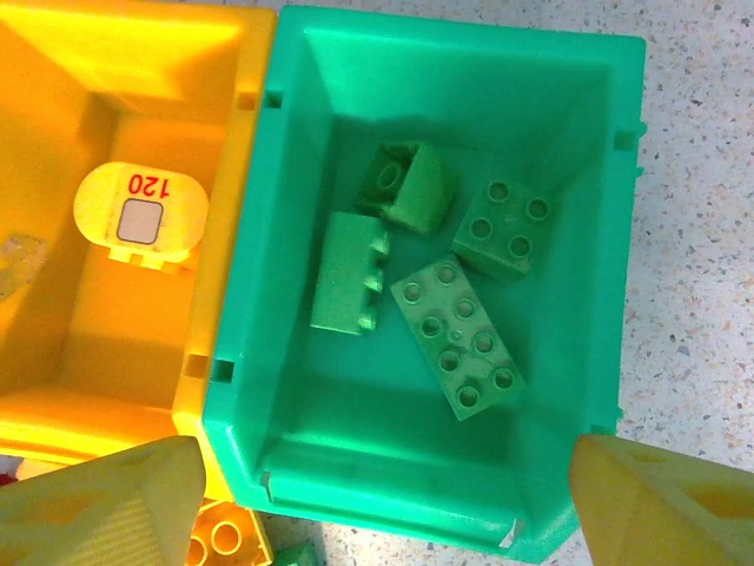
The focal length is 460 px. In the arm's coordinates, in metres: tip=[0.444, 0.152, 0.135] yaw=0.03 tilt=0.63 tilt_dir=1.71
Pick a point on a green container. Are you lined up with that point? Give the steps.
Green container: at (236, 354)
Spot straight below the gripper: (405, 406)
Error right in the image ≈ -0.049 m
Error up in the image ≈ 0.021 m
Image right, in the arm's axes = (cos(yaw), sin(yaw)) = (cos(0.03), sin(0.03)) = (1.000, 0.030)
Image up, in the arm's axes = (-sin(yaw), cos(yaw)) = (-0.030, 1.000)
Move = error right * image right + error up * image up = -0.049 * (1.000, 0.030) + 0.021 * (-0.030, 1.000) = (-0.050, 0.020) m
Goal = tip + move = (0.444, 0.152) + (-0.050, 0.020) = (0.394, 0.172) m
Distance to move = sqrt((-0.050)^2 + 0.020^2) = 0.054 m
Lined up (within 0.02 m)? 0.054 >= 0.02, so no
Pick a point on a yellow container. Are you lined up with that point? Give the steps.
Yellow container: at (107, 413)
Spot straight below the gripper: (405, 406)
Error right in the image ≈ -0.124 m
Error up in the image ≈ -0.001 m
Image right, in the arm's axes = (cos(yaw), sin(yaw)) = (cos(0.03), sin(0.03)) = (1.000, 0.030)
Image up, in the arm's axes = (-sin(yaw), cos(yaw)) = (-0.030, 1.000)
Move = error right * image right + error up * image up = -0.124 * (1.000, 0.030) + (-0.001) * (-0.030, 1.000) = (-0.124, -0.005) m
Goal = tip + move = (0.444, 0.152) + (-0.124, -0.005) = (0.320, 0.147) m
Distance to move = sqrt((-0.124)^2 + (-0.005)^2) = 0.124 m
Lined up (within 0.02 m)? 0.124 >= 0.02, so no
